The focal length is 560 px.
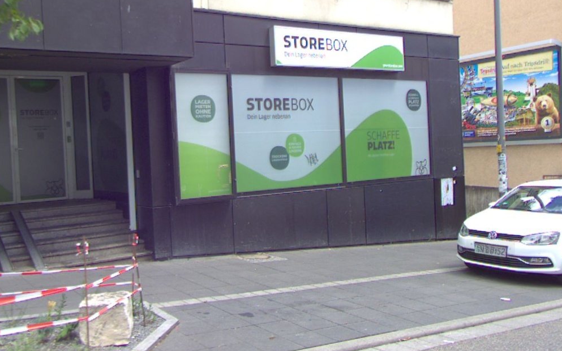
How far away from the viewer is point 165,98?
29.4 ft

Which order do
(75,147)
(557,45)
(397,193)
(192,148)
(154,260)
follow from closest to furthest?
1. (154,260)
2. (192,148)
3. (75,147)
4. (397,193)
5. (557,45)

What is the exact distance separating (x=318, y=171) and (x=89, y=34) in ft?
18.0

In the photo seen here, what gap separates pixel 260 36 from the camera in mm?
10306

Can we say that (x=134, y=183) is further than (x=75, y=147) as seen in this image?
No

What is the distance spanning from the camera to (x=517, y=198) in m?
10.8

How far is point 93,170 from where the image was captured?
11150mm

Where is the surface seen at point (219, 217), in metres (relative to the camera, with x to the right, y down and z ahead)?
(-1.10, 0.71, 9.78)

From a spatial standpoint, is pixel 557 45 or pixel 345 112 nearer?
pixel 345 112

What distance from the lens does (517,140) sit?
19601 millimetres

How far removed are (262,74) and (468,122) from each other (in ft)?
41.1

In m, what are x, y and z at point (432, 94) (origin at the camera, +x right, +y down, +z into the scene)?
(3.41, -1.78, 13.40)

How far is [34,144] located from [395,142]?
7.72m

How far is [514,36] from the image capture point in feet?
63.9

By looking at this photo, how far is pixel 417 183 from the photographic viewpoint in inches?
515

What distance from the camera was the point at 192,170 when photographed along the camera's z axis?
933 cm

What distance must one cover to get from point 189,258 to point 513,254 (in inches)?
187

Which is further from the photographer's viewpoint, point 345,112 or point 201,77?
point 345,112

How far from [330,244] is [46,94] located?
638 cm

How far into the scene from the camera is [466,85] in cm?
2074

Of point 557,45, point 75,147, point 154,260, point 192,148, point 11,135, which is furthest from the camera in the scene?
point 557,45

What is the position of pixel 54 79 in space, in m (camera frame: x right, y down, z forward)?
(-4.62, -1.88, 10.85)

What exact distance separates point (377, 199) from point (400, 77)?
8.77ft
